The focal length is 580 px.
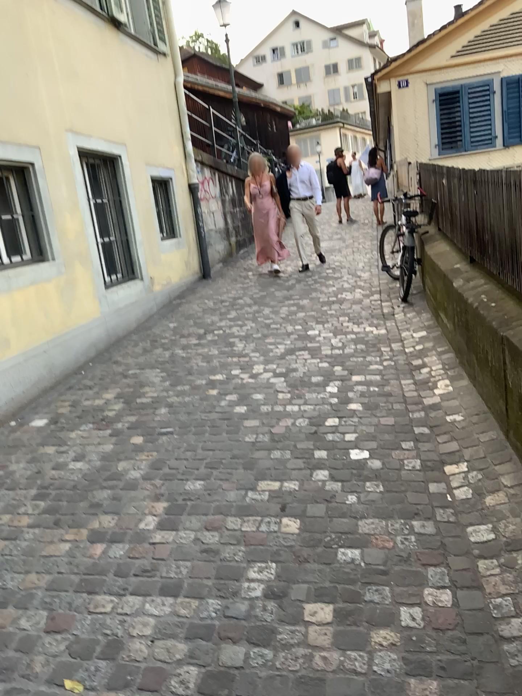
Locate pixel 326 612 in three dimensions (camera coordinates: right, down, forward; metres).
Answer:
(0.22, 0.91, 1.99)

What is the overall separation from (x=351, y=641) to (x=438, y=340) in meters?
3.05

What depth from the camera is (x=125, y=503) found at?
2.76 m

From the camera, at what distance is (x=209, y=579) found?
220cm

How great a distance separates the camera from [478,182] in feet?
11.0

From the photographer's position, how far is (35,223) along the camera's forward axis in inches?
190

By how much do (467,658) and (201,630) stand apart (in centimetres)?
85

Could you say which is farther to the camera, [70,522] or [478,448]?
[478,448]

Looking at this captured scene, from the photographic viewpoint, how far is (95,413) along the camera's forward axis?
3869 millimetres

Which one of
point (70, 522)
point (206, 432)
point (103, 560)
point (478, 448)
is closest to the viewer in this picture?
point (103, 560)

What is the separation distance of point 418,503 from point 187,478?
113cm

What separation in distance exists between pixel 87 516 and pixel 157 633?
2.86 ft

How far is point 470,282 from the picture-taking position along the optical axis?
3551 millimetres

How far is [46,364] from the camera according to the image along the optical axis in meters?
4.41

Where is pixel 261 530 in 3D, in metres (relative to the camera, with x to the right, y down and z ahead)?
(0.00, 0.78, 2.47)

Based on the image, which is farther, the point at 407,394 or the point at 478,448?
the point at 407,394

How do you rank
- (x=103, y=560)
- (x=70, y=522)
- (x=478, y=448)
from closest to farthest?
1. (x=103, y=560)
2. (x=70, y=522)
3. (x=478, y=448)

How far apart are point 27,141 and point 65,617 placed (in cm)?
408

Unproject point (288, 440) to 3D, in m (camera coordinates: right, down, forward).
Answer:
(0.15, 0.53, 3.23)

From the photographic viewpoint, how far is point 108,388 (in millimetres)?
4312

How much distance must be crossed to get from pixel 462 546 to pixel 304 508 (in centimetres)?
68

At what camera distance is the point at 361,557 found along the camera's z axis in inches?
88.1
